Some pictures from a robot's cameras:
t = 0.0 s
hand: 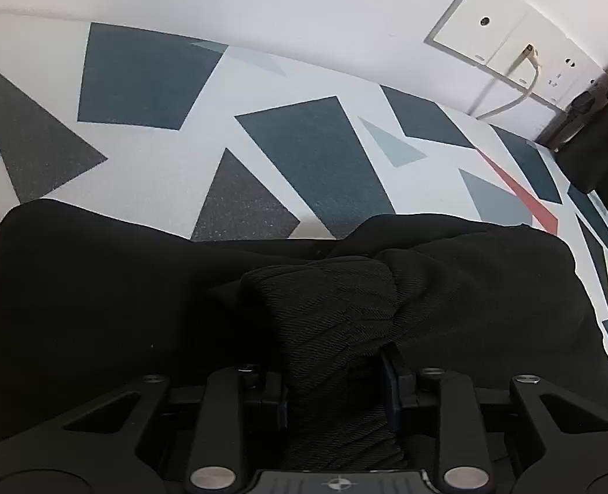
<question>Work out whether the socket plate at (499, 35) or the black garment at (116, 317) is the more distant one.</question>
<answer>socket plate</answer>
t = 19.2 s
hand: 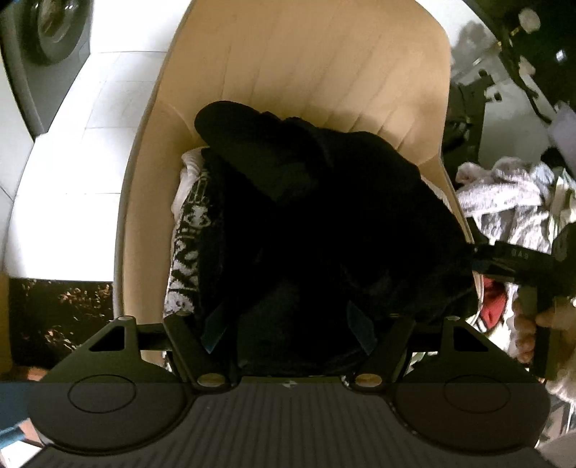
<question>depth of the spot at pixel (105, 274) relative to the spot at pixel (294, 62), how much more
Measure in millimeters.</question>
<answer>327</answer>
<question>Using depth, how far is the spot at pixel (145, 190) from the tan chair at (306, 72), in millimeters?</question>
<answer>243</answer>
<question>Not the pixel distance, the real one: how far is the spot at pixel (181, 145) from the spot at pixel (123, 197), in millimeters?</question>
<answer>90</answer>
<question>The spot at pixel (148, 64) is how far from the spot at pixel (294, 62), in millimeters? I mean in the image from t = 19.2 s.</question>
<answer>986</answer>
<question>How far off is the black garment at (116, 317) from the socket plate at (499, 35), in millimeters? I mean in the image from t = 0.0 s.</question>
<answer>447</answer>
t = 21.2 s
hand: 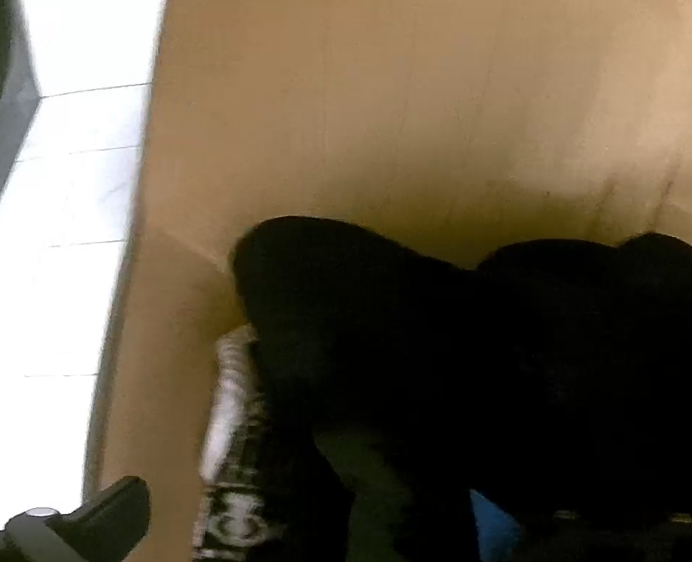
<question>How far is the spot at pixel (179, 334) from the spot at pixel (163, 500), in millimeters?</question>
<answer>80</answer>
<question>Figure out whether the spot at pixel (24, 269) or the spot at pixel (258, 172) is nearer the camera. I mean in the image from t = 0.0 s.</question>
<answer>spot at pixel (24, 269)</answer>
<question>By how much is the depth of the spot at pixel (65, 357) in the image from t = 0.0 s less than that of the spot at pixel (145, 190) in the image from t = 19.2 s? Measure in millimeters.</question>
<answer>104</answer>
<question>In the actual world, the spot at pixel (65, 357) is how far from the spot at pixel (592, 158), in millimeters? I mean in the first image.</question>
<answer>644</answer>
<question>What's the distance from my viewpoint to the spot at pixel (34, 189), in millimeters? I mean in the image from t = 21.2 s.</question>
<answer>954</answer>
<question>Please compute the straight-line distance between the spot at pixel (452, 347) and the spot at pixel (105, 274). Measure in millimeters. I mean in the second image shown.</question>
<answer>783</answer>
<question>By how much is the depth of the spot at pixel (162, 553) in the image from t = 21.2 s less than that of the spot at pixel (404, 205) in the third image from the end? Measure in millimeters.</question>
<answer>114</answer>
